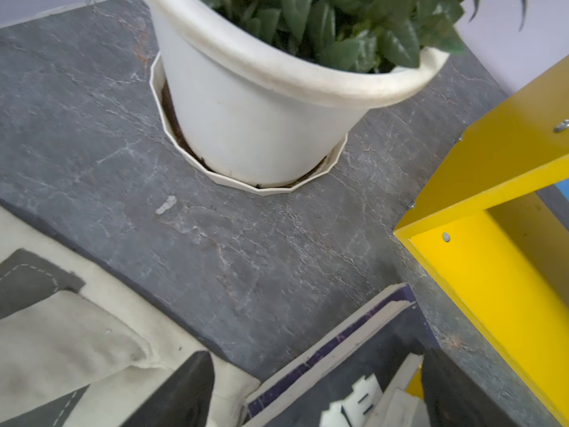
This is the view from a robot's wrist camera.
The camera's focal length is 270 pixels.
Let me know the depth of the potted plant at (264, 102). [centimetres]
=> 12.1
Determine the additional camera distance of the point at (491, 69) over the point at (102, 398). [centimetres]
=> 24.1
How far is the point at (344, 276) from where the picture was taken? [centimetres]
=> 22.8
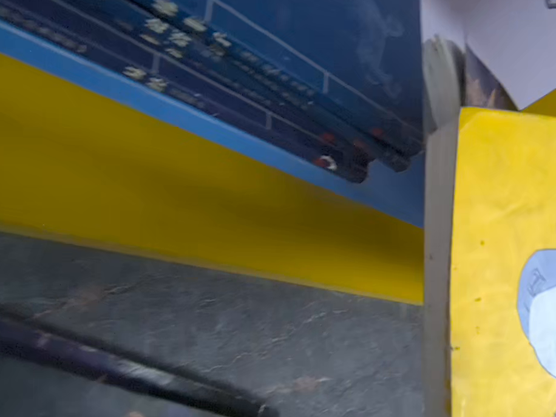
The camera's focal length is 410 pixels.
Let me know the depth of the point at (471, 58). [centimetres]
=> 33.2
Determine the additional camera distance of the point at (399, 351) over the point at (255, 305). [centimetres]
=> 7.3
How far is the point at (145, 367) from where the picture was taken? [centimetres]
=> 26.1
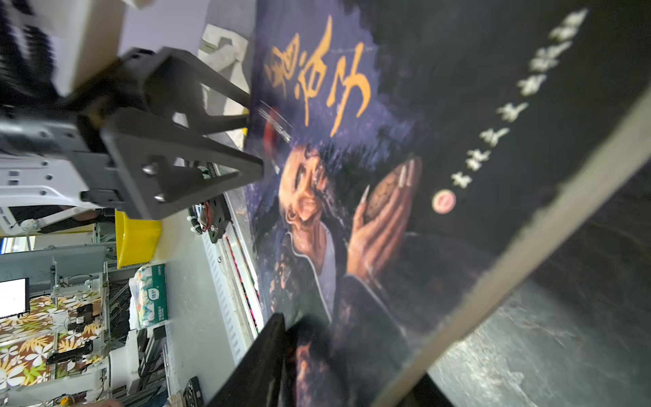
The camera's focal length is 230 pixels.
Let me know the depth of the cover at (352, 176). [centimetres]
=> 8.4
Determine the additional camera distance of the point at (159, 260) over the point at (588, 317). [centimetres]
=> 57.8
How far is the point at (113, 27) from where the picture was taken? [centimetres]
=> 13.0
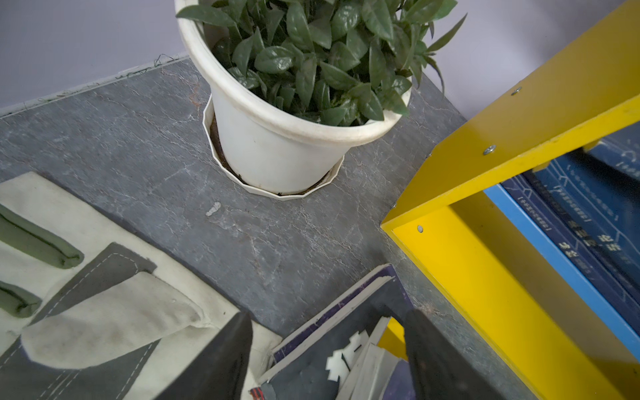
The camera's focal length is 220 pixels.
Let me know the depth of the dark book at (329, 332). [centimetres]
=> 19.3
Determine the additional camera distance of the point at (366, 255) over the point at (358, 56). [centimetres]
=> 14.6
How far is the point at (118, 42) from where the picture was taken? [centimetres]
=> 25.3
